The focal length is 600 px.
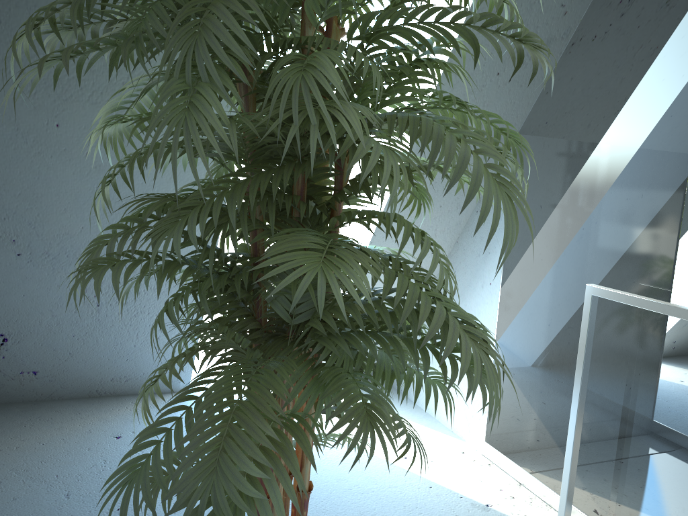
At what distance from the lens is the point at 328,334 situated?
106 cm

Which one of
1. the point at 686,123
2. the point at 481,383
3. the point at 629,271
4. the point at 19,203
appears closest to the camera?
the point at 481,383

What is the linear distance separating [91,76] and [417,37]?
1099 millimetres

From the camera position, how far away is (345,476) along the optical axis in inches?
90.8

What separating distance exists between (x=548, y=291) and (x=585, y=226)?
0.29m

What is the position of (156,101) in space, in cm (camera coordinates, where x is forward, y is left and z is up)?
(138, 43, 36)

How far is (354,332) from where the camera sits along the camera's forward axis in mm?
1031

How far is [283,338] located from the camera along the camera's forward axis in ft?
3.81

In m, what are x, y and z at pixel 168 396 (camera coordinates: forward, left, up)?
(2.99, 0.88, -0.69)

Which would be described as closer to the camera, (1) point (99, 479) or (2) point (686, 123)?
(2) point (686, 123)

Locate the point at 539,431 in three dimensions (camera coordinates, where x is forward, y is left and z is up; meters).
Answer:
(2.25, -0.74, -0.66)

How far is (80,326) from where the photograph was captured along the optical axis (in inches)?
99.5

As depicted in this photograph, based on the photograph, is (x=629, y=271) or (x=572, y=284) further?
(x=572, y=284)

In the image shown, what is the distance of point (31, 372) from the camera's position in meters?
2.65

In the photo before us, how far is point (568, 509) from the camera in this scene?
1952 millimetres

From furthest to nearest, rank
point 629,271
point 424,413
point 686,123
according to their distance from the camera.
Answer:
point 424,413
point 629,271
point 686,123

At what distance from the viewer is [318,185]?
116 cm

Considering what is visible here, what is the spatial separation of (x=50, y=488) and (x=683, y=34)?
8.19 ft

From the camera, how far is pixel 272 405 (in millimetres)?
885

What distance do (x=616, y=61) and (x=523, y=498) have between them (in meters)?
1.58

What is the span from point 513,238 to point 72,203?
1.73 meters

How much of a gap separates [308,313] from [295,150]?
30 centimetres

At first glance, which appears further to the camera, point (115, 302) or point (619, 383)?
point (115, 302)
